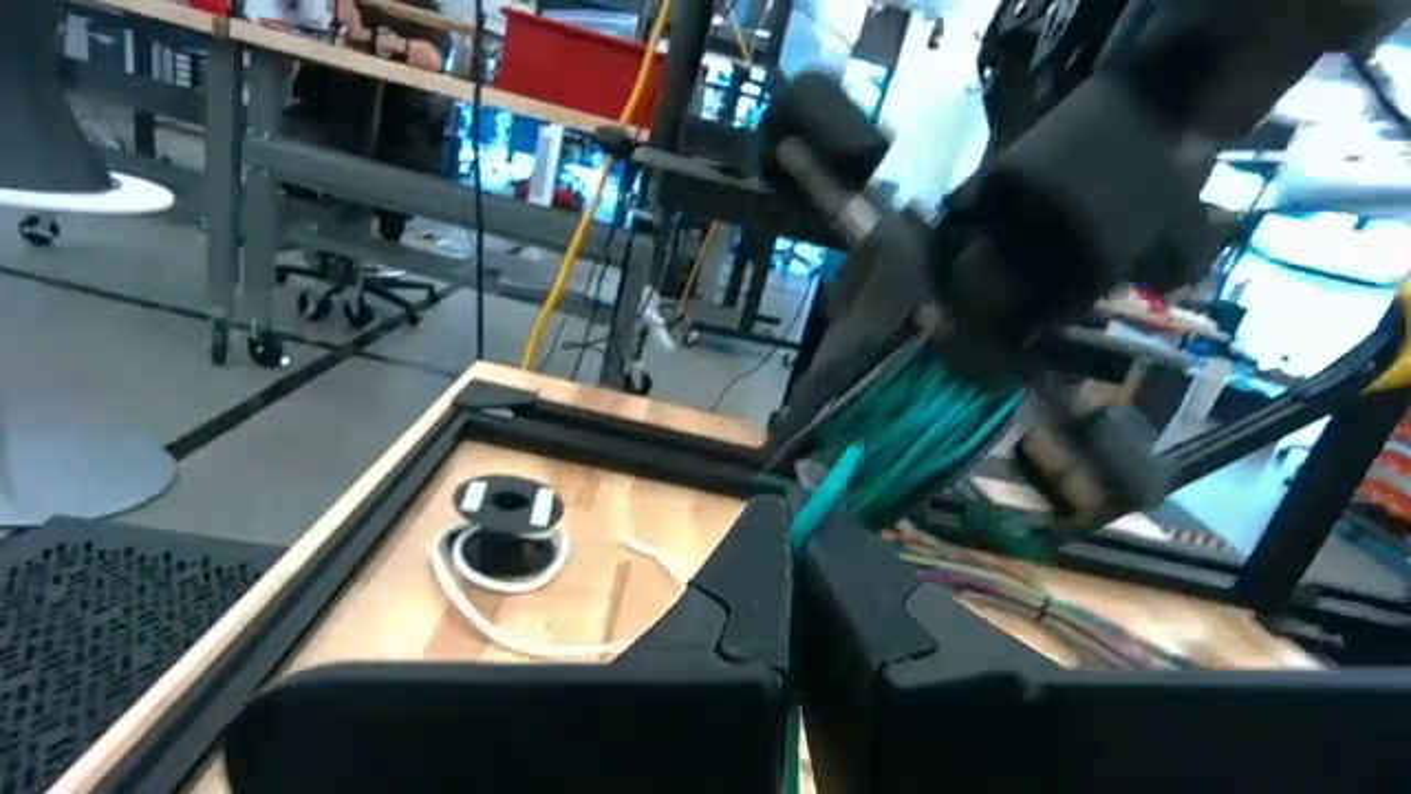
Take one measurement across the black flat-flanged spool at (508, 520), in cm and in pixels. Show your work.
Physical size ≈ 6.5 cm
Edge pixels: (508, 477), (508, 578)
Apparent size = 578 - 477 = 101 px
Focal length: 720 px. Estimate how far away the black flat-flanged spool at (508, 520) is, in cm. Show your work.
Depth = focal length * physical size / apparent size = 720 * 6.5 / 101 = 46.3 cm
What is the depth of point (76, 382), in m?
1.892
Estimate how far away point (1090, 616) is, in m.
0.510
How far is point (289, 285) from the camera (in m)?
2.897
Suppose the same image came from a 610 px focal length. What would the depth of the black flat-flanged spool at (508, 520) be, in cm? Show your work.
Depth = focal length * physical size / apparent size = 610 * 6.5 / 101 = 39.3 cm
